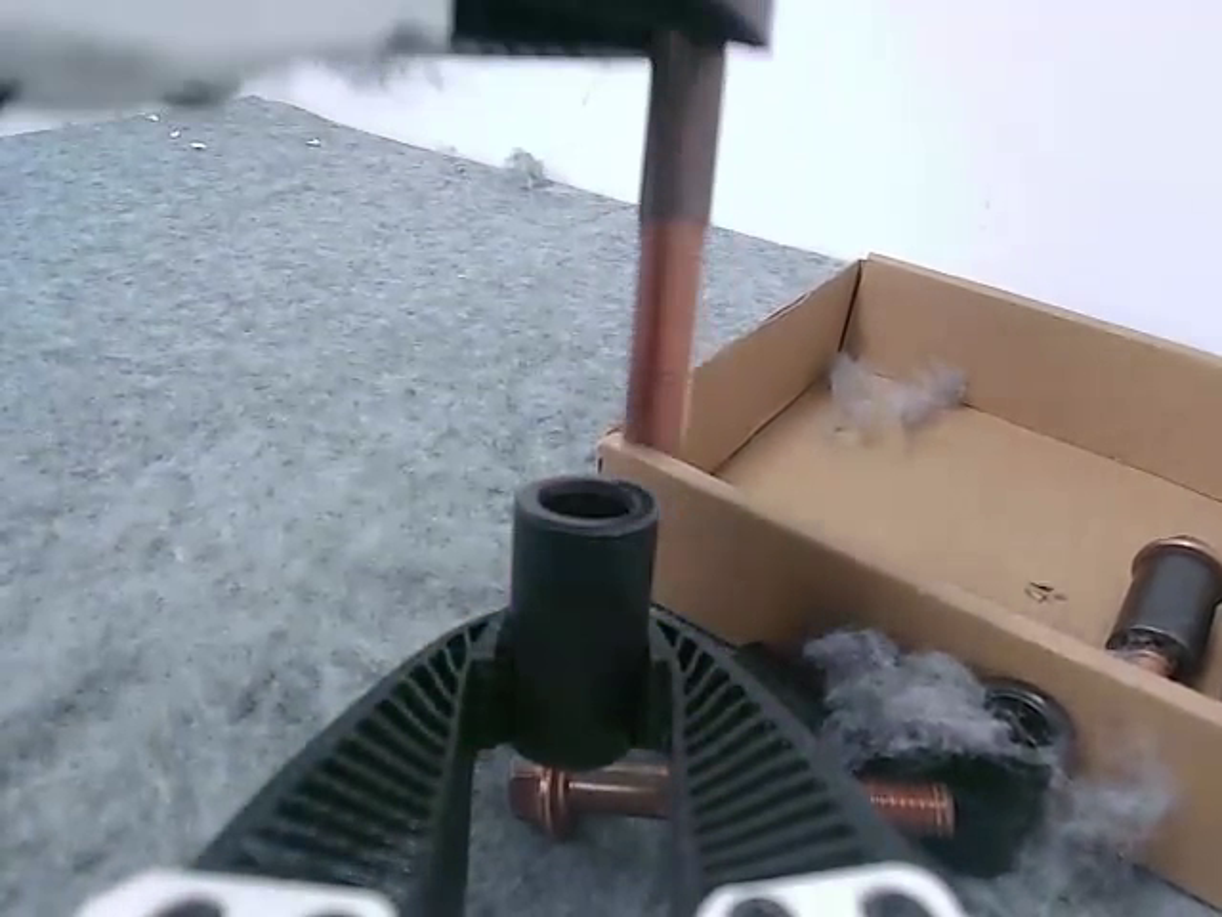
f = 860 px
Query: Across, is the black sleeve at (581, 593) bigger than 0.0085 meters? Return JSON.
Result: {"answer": true}
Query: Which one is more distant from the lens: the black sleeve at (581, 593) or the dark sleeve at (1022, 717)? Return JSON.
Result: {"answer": "dark sleeve"}
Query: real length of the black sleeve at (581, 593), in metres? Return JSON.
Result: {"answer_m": 0.040}
